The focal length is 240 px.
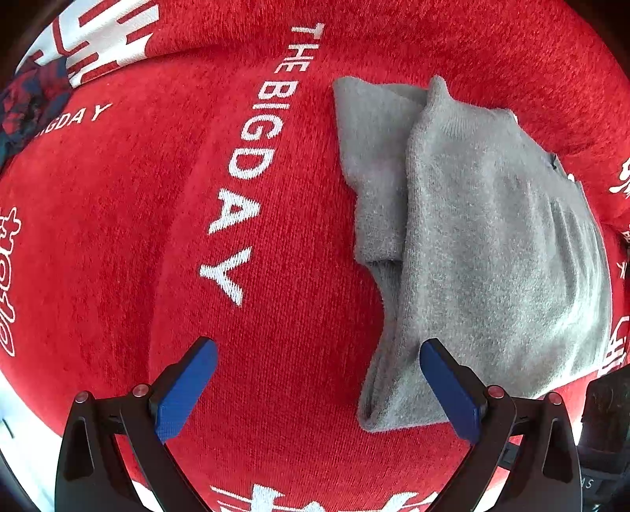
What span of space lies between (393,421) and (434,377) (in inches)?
1.53

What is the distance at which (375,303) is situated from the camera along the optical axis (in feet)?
0.441

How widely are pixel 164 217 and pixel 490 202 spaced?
23.6 centimetres

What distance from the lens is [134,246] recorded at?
142mm

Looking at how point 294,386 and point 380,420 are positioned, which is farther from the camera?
point 294,386

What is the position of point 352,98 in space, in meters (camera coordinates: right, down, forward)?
(0.027, -0.122, 0.144)

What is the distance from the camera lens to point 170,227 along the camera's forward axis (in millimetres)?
156

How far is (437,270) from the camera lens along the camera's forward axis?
0.122 metres

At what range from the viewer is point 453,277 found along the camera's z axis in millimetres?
125

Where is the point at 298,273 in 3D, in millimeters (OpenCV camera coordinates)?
(-10, 3, 137)

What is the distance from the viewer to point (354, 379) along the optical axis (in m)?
0.127

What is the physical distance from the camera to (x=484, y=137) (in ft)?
0.509

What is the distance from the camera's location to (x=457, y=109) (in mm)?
159

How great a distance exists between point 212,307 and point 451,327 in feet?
0.459

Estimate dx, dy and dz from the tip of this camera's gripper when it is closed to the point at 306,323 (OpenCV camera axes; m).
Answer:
(-0.005, -0.004, 0.001)

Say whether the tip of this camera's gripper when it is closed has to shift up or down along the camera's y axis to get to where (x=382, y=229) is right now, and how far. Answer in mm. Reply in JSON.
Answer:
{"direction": "up", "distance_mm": 54}

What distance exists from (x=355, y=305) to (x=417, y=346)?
4.2 centimetres

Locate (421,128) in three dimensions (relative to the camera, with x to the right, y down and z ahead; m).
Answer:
(0.075, -0.098, 0.141)

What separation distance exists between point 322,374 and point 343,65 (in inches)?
10.53

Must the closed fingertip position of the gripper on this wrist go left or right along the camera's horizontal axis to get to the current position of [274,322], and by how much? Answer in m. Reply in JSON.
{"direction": "left", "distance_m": 0.023}

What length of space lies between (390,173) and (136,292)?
0.614 feet

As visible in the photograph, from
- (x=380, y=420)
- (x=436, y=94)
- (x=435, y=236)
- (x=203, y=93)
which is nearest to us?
(x=380, y=420)

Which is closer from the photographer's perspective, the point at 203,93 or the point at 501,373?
the point at 501,373

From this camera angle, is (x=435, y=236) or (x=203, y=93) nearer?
(x=435, y=236)

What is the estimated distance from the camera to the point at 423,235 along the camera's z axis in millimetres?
117

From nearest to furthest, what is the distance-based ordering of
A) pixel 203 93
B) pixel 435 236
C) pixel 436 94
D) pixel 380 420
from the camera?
pixel 380 420 → pixel 435 236 → pixel 436 94 → pixel 203 93

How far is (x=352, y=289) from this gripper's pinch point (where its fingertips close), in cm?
3.1
